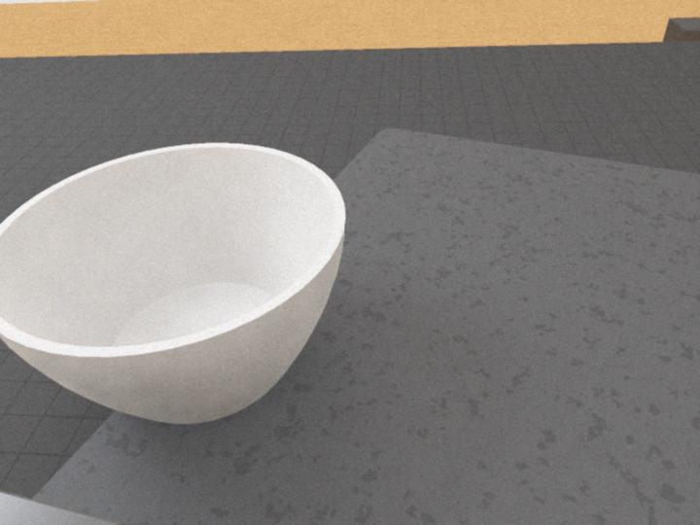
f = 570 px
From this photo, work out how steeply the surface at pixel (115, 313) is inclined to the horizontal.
60°
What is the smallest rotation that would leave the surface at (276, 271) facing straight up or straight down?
62°
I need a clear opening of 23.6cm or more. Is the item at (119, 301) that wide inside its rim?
no
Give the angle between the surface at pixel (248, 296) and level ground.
0°
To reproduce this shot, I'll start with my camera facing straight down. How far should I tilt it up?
52°
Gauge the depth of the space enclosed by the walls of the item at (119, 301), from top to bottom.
6.6cm
